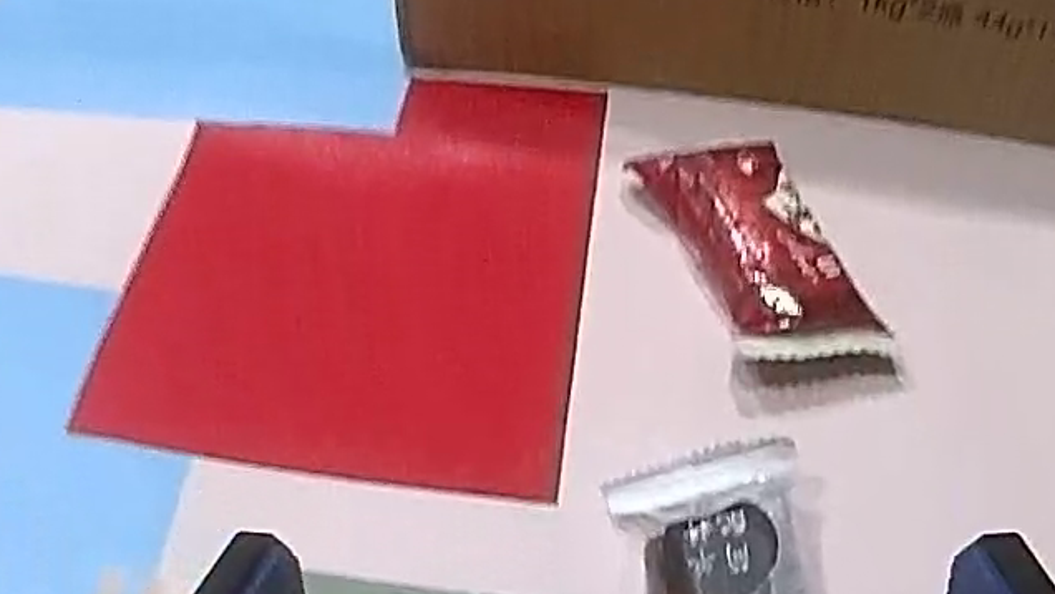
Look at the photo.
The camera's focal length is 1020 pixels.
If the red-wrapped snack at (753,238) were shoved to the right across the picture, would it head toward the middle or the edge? The edge.
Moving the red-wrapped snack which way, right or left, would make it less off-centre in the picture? Left.
